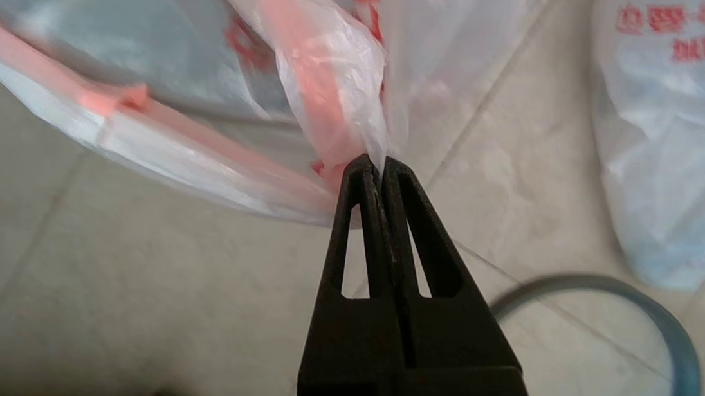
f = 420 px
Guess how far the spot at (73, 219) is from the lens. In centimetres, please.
41.3
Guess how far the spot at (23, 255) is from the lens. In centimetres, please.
41.7
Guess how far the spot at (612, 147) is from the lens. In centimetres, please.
37.6
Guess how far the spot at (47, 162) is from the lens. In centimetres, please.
40.4
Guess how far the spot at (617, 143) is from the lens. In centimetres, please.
36.7
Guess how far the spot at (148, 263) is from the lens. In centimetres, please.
42.0
